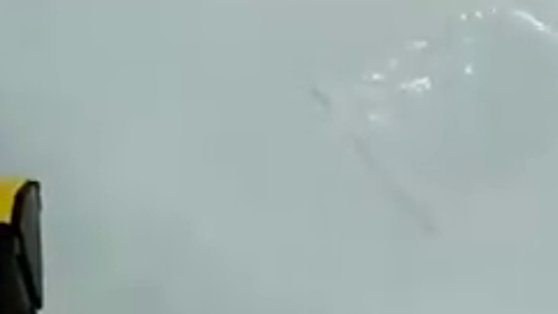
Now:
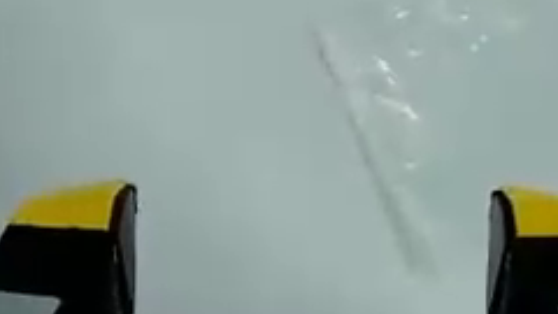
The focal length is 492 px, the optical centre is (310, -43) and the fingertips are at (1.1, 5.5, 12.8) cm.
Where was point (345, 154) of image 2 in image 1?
[362, 170]
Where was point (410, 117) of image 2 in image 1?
[406, 134]
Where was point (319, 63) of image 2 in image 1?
[318, 108]
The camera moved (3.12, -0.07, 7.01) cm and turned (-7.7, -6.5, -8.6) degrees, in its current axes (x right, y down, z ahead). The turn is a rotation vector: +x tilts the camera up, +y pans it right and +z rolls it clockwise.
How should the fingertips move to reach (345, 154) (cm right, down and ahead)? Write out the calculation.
Same point in image 1: (362, 170)
Lens distortion: too large to triangulate
Estimated depth ~ 22.7 cm
Right of the camera ~ 1.7 cm
Down from the camera ~ 9.6 cm
From the fingertips = (right, down, depth) - fingertips = (1.7, 9.6, 22.7) - (1.1, 5.5, 12.8) = (0.6, 4.1, 9.9) cm
Between the fingers? no
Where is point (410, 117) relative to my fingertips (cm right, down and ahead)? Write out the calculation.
Same point in image 1: (406, 134)
Lens distortion: too large to triangulate
Estimated depth ~ 24.9 cm
Right of the camera ~ 5.3 cm
Down from the camera ~ 8.5 cm
From the fingertips = (right, down, depth) - fingertips = (5.3, 8.5, 24.9) - (1.1, 5.5, 12.8) = (4.2, 3.0, 12.1) cm
Between the fingers? no
